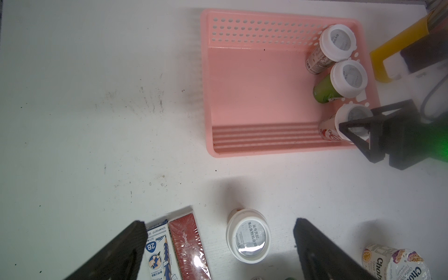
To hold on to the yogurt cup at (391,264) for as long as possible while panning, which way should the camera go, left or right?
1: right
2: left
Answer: 1
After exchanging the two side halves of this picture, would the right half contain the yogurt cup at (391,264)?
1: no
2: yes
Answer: 1
